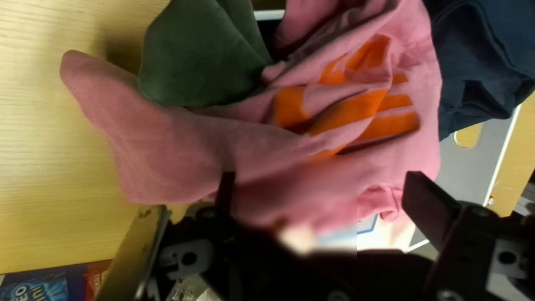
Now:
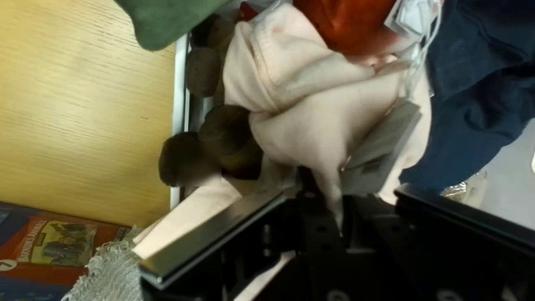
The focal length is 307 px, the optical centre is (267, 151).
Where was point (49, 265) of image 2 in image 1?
out of view
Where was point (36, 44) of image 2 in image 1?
[38, 138]
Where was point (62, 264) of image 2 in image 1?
out of view
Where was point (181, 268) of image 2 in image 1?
on the gripper
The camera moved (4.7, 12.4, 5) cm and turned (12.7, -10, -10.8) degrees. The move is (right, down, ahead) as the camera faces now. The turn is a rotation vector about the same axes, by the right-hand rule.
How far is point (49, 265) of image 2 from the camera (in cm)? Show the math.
In image 1: out of view, so can't triangulate
Estimated depth ≈ 25.2 cm
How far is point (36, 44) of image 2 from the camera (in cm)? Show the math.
In image 1: (38, 138)
Lens distortion: small
Without the rotation = (38, 138) rotated by (-12.7, 10, 10.8) degrees = (112, 170)
Shift in y = 170 − 44 = 126 px
Pixels from centre = 170 − 151 = 19 px
Depth = (focal length × move down − pixels from centre × move ahead) / shift = (307 × 12.4 − 19 × 5) / 126 = (3806.8 − 95) / 126 = 3711.8 / 126 = 29.5 cm
